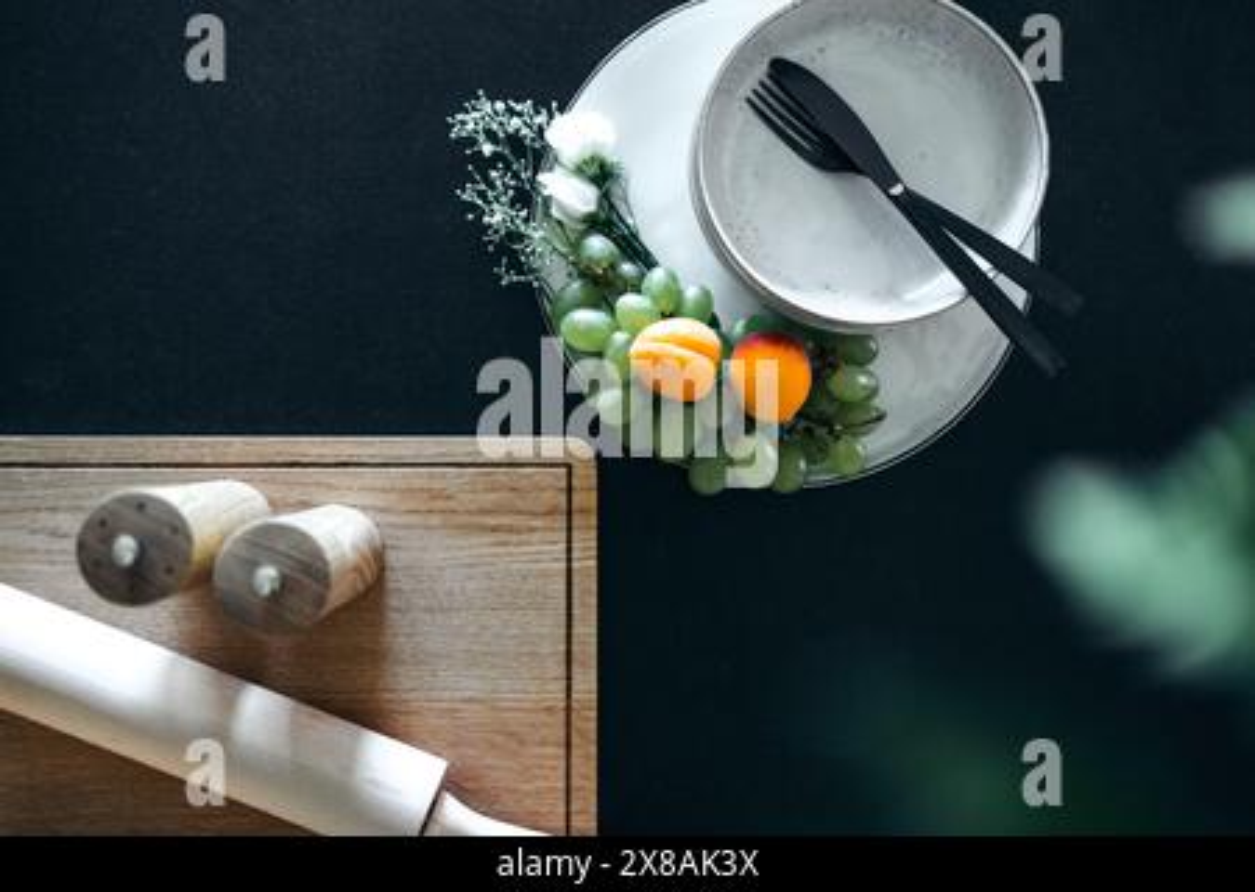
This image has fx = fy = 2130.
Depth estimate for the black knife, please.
3.6 feet
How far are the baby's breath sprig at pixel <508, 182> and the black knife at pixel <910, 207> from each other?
0.8 feet
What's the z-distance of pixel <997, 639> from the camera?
4.1 feet
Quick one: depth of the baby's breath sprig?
4.0 feet
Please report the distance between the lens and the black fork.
3.6 feet
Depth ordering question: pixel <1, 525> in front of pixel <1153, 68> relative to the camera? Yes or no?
yes
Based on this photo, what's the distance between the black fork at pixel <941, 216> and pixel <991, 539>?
0.8 feet
